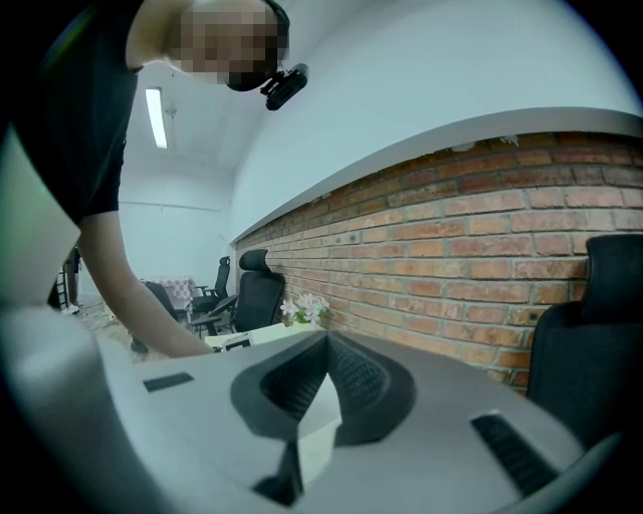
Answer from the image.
(1) What's the range from the camera to the spot at [298, 189]? A rough figure will do. Don't use digits.
Solution: seventy-two centimetres
(2) Depth check: is the spot at [386, 301] in front of the spot at [211, 156] from the camera's point of view?
Solution: yep
(3) In the actual world, the spot at [211, 156] is how far from the spot at [379, 208]? A rough figure will do. Don't use digits.
Solution: three hundred seventy-one centimetres
(4) Which is closer to the camera if you compare the spot at [379, 208] and the spot at [259, 257]?
Solution: the spot at [379, 208]
(5) I wonder if the spot at [207, 194] is further away from the camera than the spot at [455, 226].
Solution: yep
(6) What's the distance between the spot at [455, 226] and the spot at [298, 189]? A rough figure will do. Don't use digits.
Solution: sixty-seven centimetres
(7) how far apart the spot at [259, 257] and the spot at [386, 301]
A rough figure will do. Don't use digits.
Solution: ninety-three centimetres
